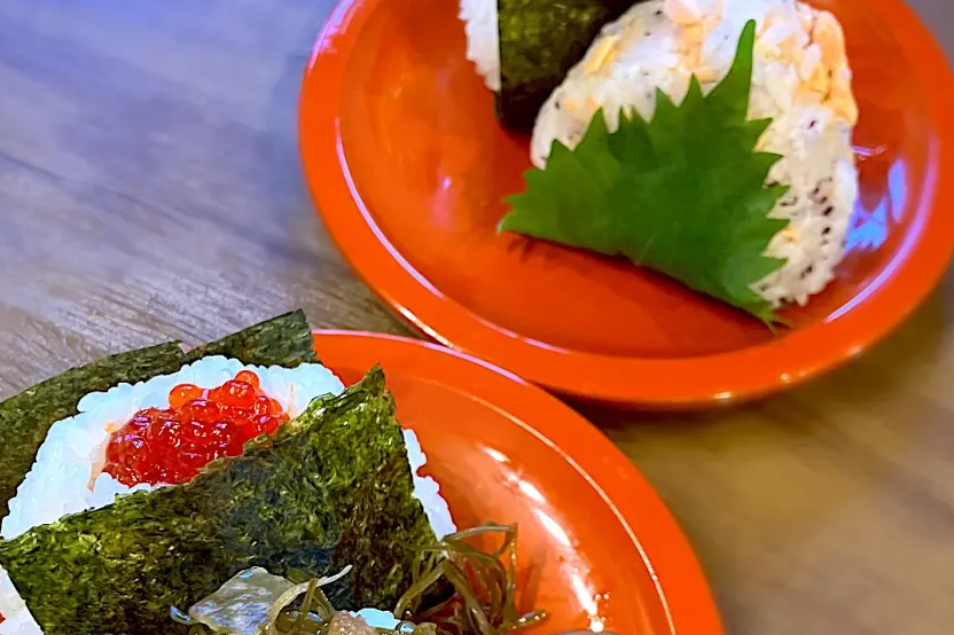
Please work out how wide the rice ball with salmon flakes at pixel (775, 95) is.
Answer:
7.4 centimeters
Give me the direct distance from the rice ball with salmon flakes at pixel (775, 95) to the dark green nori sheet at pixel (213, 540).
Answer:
17.6 centimeters
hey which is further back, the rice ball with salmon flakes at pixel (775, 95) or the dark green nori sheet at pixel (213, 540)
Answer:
the rice ball with salmon flakes
